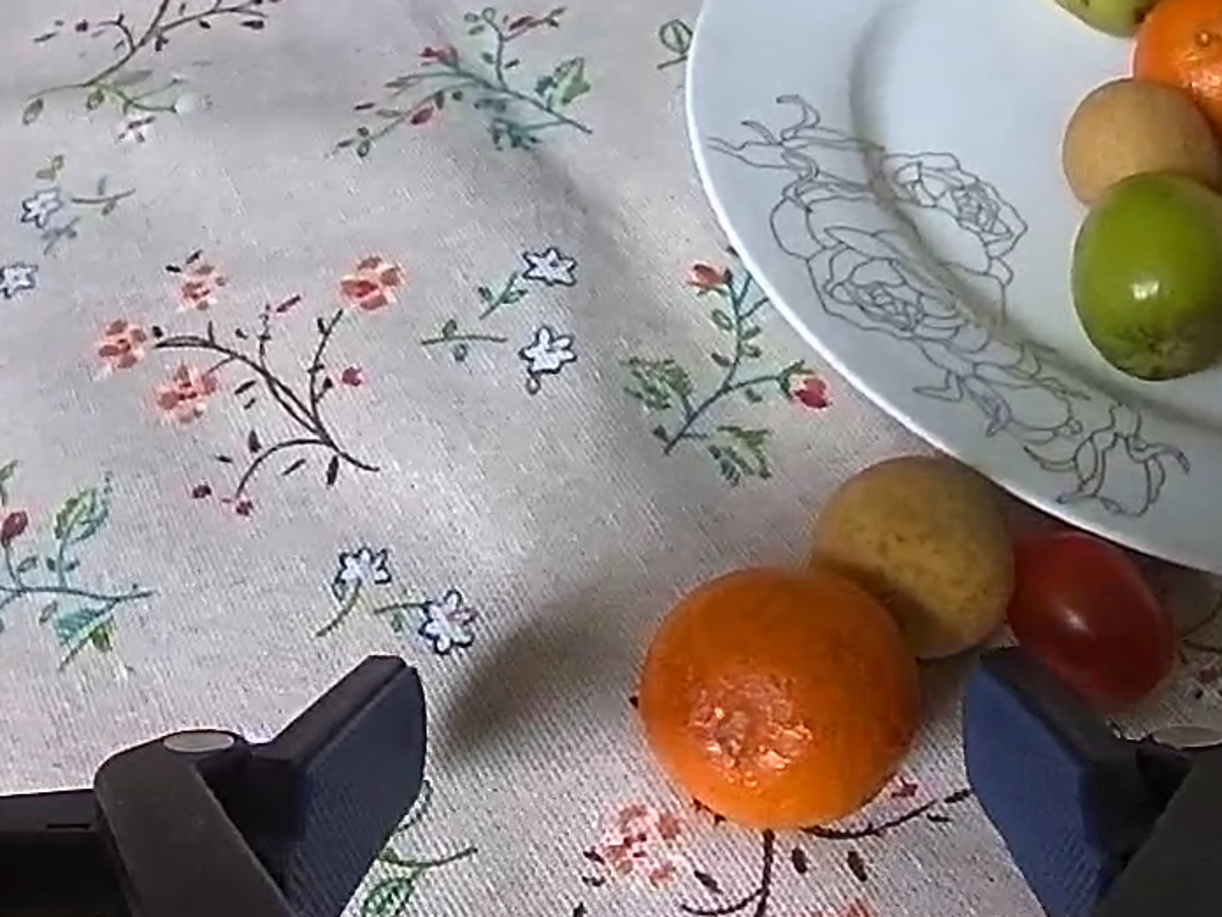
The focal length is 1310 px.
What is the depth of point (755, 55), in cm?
24.1
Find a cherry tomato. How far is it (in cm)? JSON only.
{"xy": [1084, 612], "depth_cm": 16.7}
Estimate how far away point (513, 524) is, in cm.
19.1
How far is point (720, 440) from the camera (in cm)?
20.4
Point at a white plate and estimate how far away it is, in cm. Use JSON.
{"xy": [889, 81], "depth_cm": 25.0}
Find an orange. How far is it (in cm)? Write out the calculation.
Location: (782, 691)
Endpoints: (636, 699), (919, 699)
Apparent size = 919 - 636 = 283 px
Actual size ≈ 3.4 cm
Distance from the camera = focal length · actual size / apparent size = 1310 · 3.4 / 283 = 15.7 cm
